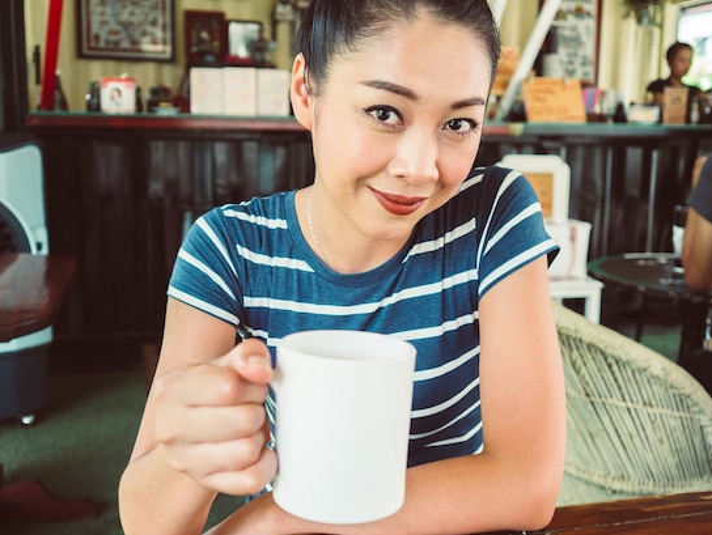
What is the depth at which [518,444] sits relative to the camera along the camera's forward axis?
2.84 ft

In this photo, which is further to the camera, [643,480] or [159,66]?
[159,66]

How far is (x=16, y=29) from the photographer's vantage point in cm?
339

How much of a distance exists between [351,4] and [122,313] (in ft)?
10.6

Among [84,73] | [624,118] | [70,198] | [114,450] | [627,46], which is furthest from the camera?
[627,46]

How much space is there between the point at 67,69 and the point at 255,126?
305cm

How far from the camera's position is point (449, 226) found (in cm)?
109

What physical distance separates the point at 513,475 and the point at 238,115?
3.19 metres

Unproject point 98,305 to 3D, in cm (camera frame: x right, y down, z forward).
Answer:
(-130, 19, 386)

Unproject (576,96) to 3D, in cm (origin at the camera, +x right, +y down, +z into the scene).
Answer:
(122, -95, 419)

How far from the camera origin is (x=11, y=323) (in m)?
1.74

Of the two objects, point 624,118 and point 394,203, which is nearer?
point 394,203

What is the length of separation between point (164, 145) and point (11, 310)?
6.88ft

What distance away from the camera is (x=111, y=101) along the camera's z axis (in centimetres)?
373

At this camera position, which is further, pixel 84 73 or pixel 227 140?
pixel 84 73

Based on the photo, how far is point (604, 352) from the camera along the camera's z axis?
149 centimetres

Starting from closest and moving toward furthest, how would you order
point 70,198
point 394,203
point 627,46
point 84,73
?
point 394,203
point 70,198
point 84,73
point 627,46

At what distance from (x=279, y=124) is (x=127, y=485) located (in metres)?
3.14

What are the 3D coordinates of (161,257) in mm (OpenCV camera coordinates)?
(-998, -54, 3917)

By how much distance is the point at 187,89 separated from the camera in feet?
18.1

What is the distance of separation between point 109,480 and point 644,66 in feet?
22.4

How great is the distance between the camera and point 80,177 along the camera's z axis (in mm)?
3755

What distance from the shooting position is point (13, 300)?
1.95 m
